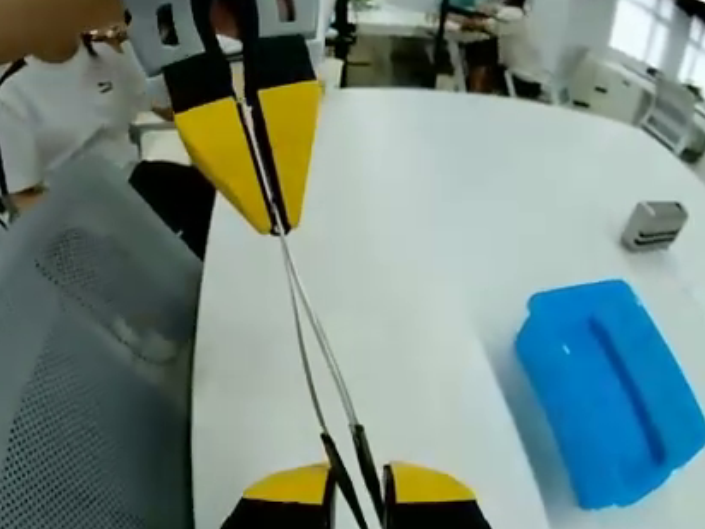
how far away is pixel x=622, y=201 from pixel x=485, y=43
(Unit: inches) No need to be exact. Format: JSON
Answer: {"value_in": 78}
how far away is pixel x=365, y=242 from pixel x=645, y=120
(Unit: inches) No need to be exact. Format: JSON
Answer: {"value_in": 117}
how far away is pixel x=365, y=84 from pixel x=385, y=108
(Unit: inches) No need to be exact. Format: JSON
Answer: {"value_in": 97}
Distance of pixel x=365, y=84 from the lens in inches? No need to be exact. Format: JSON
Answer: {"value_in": 109}
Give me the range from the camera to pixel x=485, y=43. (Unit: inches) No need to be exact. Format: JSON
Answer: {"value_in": 74}
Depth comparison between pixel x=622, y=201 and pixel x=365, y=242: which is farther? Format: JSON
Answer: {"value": "pixel x=622, y=201"}
